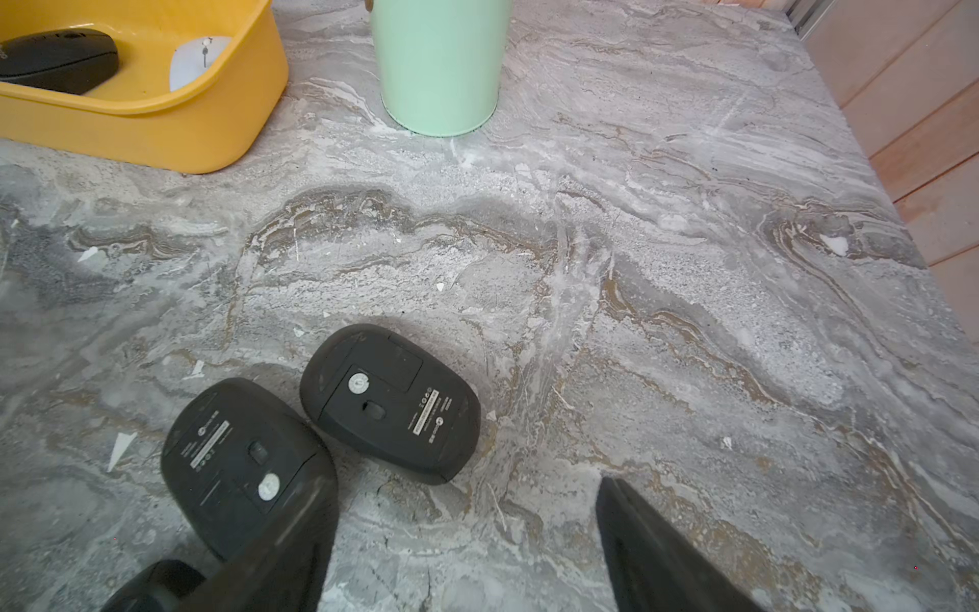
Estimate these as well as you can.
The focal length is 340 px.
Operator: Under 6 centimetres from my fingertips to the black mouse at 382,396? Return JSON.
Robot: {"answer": false}
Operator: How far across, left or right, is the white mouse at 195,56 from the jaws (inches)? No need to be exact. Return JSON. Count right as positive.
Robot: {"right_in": -9}
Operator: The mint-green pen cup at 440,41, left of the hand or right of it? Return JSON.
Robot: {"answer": "left"}
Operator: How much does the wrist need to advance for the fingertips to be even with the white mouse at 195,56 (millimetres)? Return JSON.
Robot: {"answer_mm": 273}
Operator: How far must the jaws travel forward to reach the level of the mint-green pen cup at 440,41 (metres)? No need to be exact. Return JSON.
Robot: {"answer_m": 0.23}
